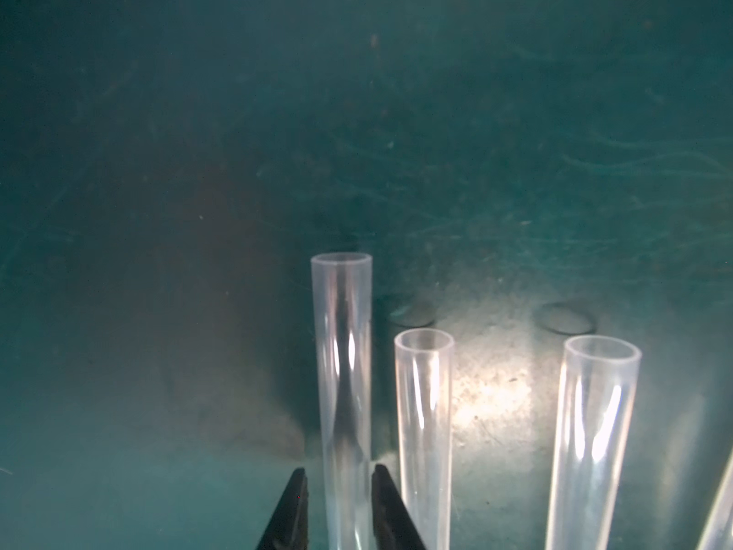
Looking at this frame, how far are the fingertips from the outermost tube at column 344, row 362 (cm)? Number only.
3.1
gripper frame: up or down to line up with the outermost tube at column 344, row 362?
up
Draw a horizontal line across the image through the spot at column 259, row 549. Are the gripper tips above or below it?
above
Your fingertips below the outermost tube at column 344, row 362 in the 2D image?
yes
